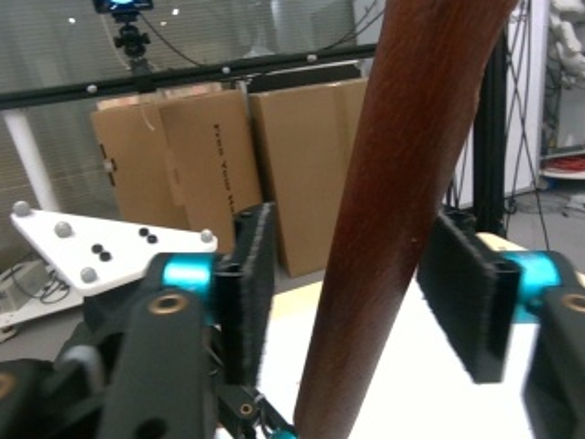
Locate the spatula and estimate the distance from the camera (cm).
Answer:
(403, 183), 8.0 cm

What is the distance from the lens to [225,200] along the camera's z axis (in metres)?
1.609

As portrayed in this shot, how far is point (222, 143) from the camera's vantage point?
5.180 ft

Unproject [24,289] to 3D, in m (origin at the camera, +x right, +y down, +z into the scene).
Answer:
(-1.307, 0.344, 1.978)

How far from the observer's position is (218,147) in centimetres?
155.3

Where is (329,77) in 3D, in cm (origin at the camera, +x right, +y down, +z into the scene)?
(20.6, -77.1, 215.0)

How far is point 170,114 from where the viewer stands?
1287 mm

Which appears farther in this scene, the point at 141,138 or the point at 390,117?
the point at 141,138

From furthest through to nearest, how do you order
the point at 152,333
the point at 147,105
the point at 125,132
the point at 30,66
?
the point at 30,66 > the point at 125,132 > the point at 147,105 > the point at 152,333

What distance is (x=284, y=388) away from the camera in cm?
43.2

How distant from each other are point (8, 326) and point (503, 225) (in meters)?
2.158

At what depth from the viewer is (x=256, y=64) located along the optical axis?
1118 millimetres

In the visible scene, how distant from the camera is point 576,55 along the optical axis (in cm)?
232.1

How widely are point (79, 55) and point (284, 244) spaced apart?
154.2 cm

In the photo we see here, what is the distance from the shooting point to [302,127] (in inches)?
72.38

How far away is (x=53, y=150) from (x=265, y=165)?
4.778ft

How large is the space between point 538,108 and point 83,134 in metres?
2.767

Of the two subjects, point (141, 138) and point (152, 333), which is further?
point (141, 138)
